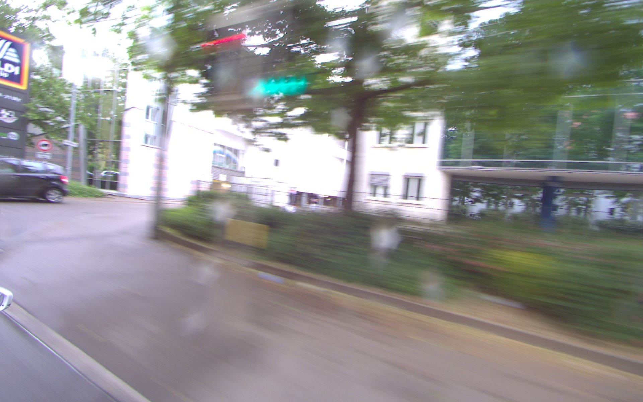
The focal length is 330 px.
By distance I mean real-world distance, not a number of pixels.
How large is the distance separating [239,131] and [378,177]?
18788 millimetres

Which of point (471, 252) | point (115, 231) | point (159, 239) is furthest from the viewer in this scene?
point (115, 231)

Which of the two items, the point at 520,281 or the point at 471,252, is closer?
the point at 520,281

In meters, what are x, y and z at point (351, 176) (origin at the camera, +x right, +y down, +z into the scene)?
(0.58, -0.66, 6.80)

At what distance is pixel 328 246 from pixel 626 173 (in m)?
14.6

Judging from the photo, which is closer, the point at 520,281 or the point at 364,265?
the point at 520,281

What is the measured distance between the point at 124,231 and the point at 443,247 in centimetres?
764

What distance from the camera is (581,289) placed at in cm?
393

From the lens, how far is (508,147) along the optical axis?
8.32 metres

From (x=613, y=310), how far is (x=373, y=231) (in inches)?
137

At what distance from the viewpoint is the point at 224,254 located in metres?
6.56

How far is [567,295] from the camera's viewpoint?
402 cm

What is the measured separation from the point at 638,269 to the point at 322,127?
16.9ft

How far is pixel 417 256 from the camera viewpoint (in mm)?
5577

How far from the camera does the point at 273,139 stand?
963cm

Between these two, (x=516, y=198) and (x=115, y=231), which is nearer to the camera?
(x=115, y=231)

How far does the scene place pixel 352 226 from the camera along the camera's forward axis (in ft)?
20.1

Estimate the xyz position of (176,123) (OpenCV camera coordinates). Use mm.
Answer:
(-10582, -5991, 23825)

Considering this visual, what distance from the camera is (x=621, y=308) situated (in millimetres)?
4086

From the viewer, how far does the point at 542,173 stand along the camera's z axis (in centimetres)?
1567

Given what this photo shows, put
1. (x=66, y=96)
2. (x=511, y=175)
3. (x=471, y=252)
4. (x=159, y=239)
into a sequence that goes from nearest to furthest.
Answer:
(x=471, y=252), (x=159, y=239), (x=511, y=175), (x=66, y=96)

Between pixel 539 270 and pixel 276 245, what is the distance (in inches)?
166

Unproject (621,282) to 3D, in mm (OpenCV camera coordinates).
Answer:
(3511, 825, 3893)
